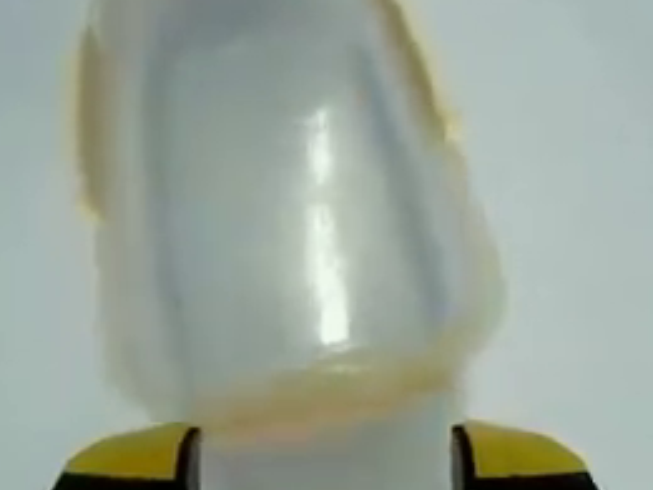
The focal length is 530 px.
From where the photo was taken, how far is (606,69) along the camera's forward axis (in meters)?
0.239

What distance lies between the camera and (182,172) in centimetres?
22.6

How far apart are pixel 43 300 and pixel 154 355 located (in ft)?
0.194

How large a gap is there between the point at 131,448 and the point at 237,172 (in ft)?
0.489

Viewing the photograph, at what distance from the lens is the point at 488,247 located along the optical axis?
0.701 feet

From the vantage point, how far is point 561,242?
21.3 centimetres

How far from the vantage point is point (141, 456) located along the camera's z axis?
0.093 m

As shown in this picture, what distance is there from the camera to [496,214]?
21.8 cm

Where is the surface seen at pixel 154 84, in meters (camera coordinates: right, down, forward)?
(-0.084, -0.077, 0.240)

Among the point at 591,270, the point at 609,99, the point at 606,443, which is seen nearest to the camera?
the point at 606,443

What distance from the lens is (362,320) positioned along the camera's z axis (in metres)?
0.205

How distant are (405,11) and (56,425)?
0.256 metres

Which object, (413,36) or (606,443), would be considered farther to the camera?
(413,36)

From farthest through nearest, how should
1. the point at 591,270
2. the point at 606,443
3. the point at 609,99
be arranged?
the point at 609,99 > the point at 591,270 > the point at 606,443

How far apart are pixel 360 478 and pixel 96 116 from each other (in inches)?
7.90

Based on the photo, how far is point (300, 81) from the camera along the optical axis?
0.238 meters

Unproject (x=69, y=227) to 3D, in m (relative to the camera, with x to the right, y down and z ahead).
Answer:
(-0.116, -0.005, 0.222)

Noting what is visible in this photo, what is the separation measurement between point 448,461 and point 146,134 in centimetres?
19.1

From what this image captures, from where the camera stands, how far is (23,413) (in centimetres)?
19.7

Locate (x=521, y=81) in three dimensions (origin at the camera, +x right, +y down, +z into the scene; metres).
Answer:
(0.095, -0.077, 0.237)

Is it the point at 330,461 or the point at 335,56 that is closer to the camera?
the point at 330,461

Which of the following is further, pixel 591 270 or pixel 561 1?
pixel 561 1

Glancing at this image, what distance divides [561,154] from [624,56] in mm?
80
